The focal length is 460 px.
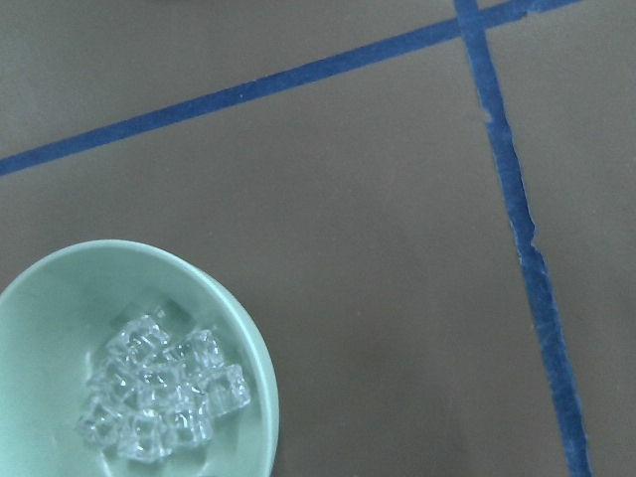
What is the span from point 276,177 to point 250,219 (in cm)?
2.4

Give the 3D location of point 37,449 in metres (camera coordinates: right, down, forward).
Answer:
(-0.128, 0.097, 0.208)

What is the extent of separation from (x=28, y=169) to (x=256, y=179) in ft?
0.462

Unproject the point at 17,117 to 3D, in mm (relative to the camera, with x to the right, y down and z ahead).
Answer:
(-177, -70, 269)

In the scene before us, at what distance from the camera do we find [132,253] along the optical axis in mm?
178

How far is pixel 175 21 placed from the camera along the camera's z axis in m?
0.249

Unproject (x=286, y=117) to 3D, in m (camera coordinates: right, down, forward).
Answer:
(-0.016, -0.059, 0.228)

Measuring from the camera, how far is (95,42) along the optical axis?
26.0 cm

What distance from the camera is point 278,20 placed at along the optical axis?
9.21 inches

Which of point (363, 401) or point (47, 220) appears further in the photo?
point (47, 220)

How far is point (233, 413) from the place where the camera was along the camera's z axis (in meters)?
0.211

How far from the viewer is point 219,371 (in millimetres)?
213

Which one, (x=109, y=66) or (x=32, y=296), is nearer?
(x=32, y=296)

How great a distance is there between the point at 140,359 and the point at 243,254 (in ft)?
0.226

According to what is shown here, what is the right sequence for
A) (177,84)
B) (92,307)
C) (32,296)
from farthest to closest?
(177,84)
(92,307)
(32,296)

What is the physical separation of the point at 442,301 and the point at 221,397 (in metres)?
0.109

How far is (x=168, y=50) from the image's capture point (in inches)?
9.77

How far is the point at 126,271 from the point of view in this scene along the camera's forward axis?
198 mm

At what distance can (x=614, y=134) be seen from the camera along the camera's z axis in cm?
19.2

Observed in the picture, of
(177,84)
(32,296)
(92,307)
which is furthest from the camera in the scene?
(177,84)

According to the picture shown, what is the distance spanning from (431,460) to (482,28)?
193 mm

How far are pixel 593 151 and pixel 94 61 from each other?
10.20 inches

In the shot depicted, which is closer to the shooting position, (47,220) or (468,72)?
(468,72)
